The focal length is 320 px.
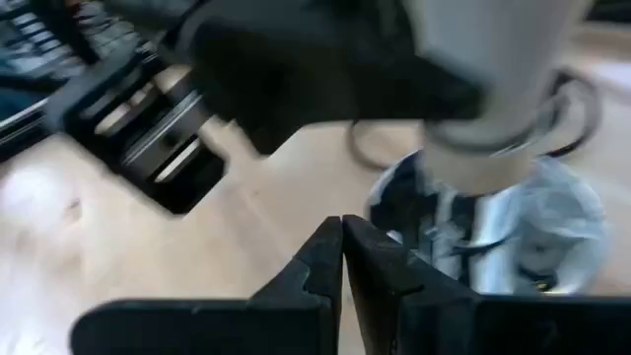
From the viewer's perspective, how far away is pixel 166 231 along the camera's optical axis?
0.769 ft

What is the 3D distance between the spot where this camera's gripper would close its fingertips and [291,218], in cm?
10.1

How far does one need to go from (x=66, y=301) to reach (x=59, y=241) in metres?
0.07

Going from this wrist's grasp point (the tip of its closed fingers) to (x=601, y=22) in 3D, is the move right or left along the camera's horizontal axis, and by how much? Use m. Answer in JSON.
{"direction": "right", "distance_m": 0.208}

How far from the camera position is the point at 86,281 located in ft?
0.73

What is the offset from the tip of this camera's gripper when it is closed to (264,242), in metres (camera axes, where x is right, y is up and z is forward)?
(-0.042, -0.021, 0.091)

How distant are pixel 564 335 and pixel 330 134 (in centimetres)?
22.2

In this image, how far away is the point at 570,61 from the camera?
226mm

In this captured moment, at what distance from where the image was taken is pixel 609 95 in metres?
0.20

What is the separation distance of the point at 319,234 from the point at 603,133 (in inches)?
7.44

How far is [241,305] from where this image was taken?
0.119 ft

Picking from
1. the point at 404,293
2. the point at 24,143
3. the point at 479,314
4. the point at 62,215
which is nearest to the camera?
the point at 479,314

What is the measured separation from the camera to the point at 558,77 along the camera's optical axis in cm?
22.0

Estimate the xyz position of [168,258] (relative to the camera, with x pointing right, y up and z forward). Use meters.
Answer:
(-0.098, -0.054, 0.215)

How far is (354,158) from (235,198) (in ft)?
0.30

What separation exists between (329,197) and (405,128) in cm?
7.6

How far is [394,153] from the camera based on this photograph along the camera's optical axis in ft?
0.71

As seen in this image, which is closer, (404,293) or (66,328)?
(404,293)

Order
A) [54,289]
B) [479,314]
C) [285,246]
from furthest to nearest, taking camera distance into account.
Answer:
[54,289] → [285,246] → [479,314]

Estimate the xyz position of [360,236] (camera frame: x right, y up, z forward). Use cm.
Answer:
(1.2, -1.6, 8.6)

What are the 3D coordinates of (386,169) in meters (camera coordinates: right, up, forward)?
(0.047, 0.005, 0.210)

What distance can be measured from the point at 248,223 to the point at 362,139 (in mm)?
100

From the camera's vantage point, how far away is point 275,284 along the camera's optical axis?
0.06 meters

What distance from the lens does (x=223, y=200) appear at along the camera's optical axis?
237 mm

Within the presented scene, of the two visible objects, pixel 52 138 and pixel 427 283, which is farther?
pixel 52 138

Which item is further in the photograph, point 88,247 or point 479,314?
point 88,247

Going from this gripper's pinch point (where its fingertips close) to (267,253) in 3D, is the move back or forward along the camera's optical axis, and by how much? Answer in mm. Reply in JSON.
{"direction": "forward", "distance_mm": 85}
